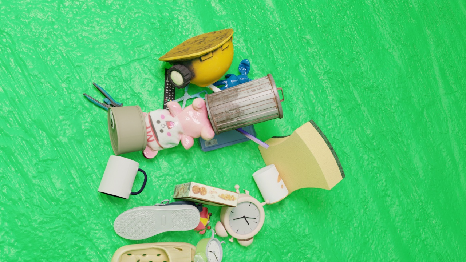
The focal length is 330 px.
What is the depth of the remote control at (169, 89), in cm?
102.1
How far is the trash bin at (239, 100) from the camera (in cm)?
94.5
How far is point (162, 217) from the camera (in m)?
0.866
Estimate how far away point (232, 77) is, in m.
1.073
